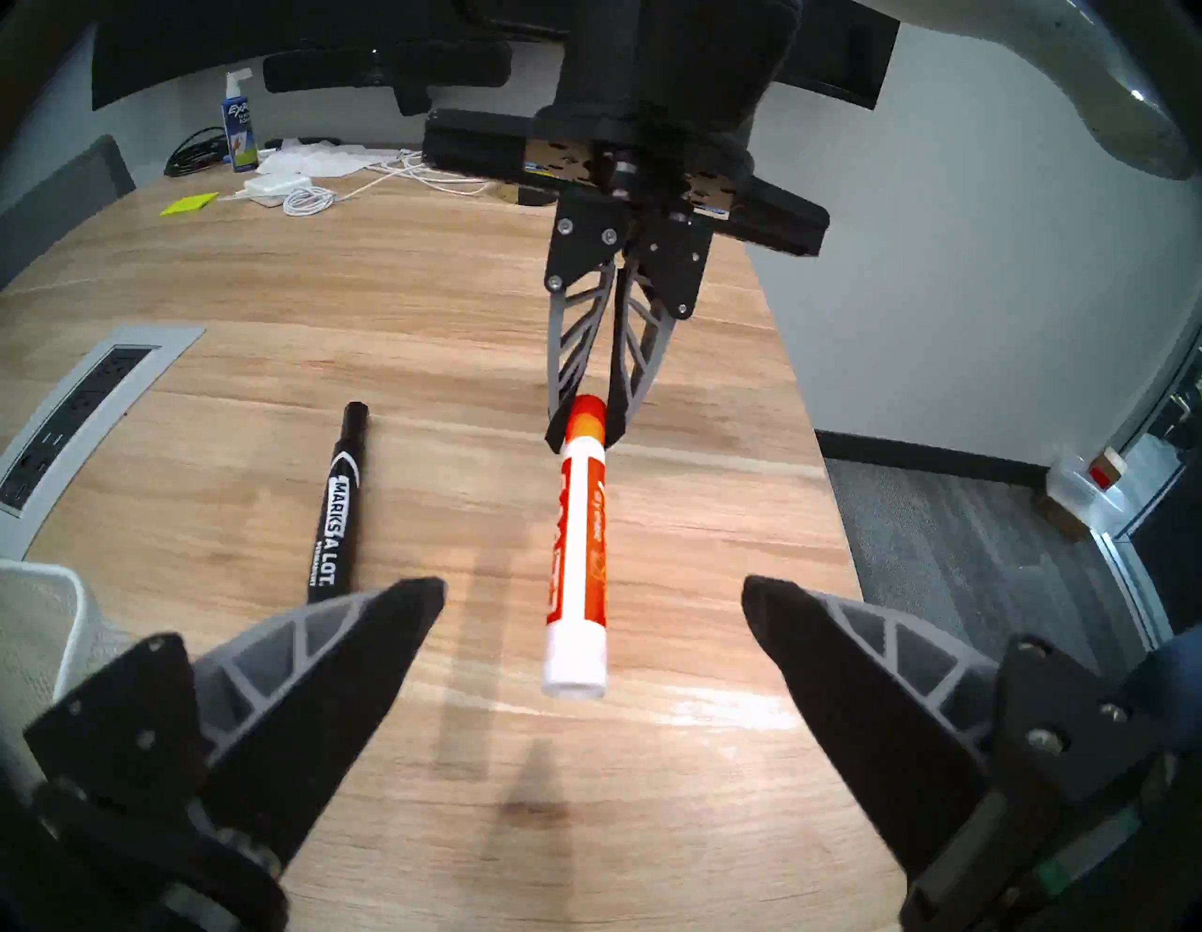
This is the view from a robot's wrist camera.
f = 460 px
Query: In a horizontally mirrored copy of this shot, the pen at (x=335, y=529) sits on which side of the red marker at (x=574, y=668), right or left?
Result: Right
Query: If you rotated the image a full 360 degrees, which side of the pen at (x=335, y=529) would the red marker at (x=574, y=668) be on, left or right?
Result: Right
